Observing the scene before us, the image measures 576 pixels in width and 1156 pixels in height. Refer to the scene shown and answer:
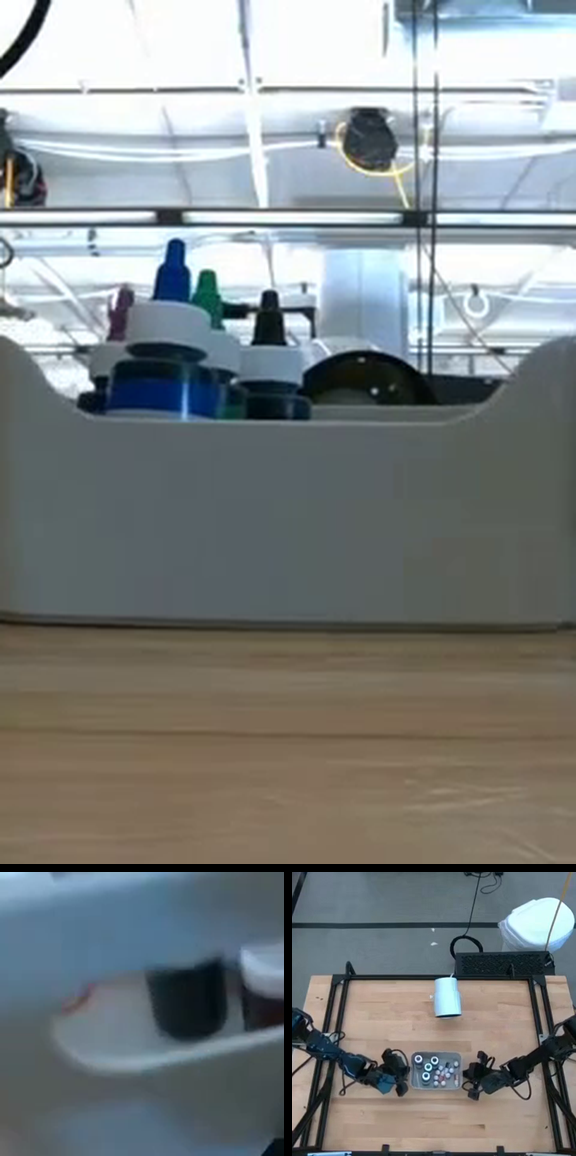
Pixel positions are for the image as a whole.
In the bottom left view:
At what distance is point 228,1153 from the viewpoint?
0.108m

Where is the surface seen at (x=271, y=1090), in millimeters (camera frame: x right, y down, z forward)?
(22, 13, 90)

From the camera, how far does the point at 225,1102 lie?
0.091m

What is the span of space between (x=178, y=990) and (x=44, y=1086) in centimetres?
5.7

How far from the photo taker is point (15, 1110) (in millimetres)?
81

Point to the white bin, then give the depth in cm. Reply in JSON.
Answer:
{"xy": [264, 1007], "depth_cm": 10.9}

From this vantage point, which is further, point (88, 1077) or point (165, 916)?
point (88, 1077)

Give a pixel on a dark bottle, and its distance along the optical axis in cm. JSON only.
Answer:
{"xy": [186, 1002], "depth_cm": 13.0}

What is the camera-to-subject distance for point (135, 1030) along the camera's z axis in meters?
0.148

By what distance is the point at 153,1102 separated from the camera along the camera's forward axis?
86 mm

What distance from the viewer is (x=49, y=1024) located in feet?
0.221

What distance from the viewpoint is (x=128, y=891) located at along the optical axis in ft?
0.176

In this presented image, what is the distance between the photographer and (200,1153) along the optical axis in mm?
105

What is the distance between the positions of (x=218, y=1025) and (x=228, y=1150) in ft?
0.134

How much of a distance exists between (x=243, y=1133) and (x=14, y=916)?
6.5cm

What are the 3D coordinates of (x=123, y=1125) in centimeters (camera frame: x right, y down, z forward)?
(-0.3, 1.8, 9.0)

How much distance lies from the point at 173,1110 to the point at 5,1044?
1.24 inches
